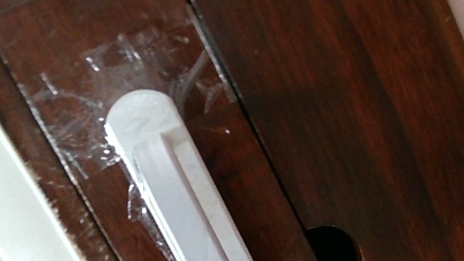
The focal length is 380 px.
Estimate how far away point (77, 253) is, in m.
0.17
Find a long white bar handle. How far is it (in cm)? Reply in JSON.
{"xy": [145, 129], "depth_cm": 14.6}
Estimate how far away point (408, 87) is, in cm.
19.1
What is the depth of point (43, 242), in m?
0.16
